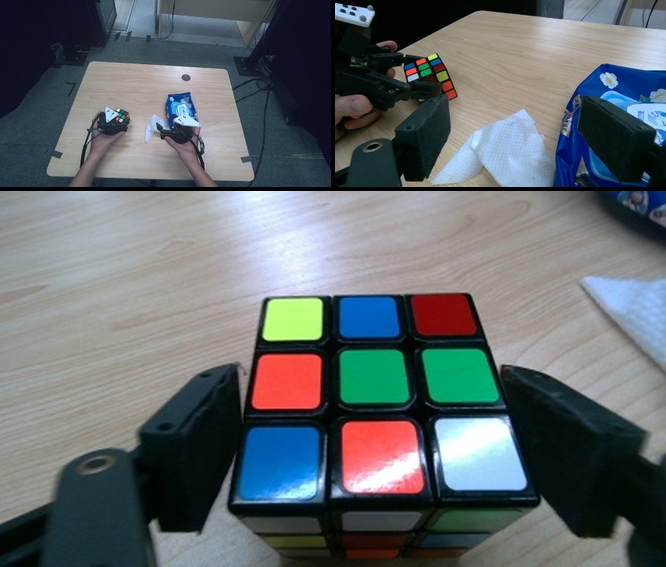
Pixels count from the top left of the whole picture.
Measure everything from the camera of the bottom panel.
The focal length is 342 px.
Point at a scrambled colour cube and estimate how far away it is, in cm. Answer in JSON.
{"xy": [377, 403], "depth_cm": 6.5}
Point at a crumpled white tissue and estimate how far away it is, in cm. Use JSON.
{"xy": [627, 309], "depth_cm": 15.8}
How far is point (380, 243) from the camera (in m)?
0.200
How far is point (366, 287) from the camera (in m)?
0.178
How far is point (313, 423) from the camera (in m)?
0.063
